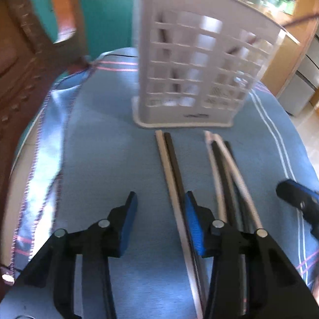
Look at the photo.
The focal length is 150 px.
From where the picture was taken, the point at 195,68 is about 4.1 in away.
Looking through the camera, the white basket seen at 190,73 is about 4.3 in away.
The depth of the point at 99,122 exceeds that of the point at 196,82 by 1.3 in.
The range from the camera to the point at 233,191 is 5.4 in.
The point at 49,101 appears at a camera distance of 6.1 in.
